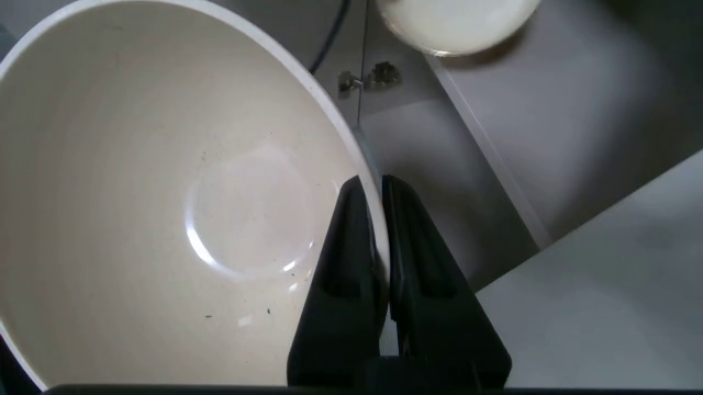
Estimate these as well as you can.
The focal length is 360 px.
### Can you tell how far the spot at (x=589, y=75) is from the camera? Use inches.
13.8

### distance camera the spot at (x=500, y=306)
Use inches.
10.3

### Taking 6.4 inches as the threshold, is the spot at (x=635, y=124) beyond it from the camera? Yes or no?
yes

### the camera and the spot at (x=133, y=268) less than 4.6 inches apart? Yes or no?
no

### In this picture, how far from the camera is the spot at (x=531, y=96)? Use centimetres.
34.4

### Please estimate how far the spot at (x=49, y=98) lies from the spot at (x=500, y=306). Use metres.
0.280

